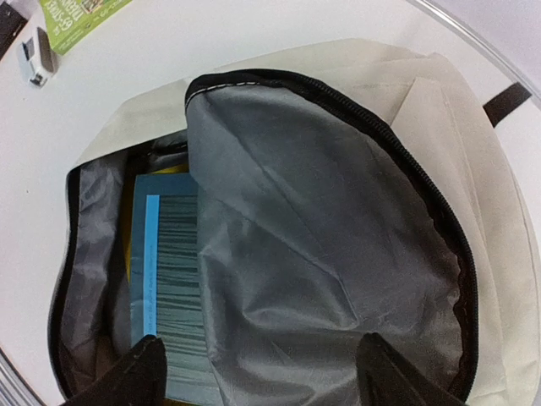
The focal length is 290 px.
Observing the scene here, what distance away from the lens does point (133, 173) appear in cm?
22.9

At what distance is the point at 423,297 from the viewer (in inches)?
4.97

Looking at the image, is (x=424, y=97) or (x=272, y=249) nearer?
(x=272, y=249)

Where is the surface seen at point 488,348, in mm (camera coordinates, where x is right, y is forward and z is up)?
(135, 124, -87)

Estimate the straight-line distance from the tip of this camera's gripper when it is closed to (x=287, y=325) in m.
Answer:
0.055

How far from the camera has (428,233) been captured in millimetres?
124

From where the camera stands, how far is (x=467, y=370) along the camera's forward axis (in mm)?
109

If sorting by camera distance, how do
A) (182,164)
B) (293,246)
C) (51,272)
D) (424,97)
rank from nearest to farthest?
(293,246) < (424,97) < (182,164) < (51,272)

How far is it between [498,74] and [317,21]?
0.222 metres

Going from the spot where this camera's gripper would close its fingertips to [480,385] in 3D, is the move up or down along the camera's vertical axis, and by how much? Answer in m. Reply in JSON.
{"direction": "down", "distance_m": 0.057}

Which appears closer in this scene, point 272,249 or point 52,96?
point 272,249

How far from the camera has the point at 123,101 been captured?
0.277m

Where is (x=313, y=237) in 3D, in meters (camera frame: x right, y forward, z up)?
(0.023, 0.137, -0.016)

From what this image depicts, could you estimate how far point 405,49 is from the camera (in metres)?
0.252

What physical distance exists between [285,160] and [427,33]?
0.265m

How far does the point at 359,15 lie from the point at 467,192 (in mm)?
223

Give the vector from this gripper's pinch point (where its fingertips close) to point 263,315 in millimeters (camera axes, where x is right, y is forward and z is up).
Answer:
(-3, 56, -9)

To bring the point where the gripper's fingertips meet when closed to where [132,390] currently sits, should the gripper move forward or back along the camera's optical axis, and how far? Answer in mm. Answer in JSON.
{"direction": "back", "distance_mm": 33}

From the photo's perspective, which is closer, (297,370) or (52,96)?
(297,370)

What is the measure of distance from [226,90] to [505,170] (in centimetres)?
19.3

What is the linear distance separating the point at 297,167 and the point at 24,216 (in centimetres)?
35.2

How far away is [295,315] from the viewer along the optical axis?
0.473 feet

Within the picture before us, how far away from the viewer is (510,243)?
15.0 cm

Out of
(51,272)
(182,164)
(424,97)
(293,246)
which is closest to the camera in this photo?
(293,246)

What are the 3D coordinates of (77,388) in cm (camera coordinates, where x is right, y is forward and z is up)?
(-16.0, 17.8, -15.8)

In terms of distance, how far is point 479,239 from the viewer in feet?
0.485
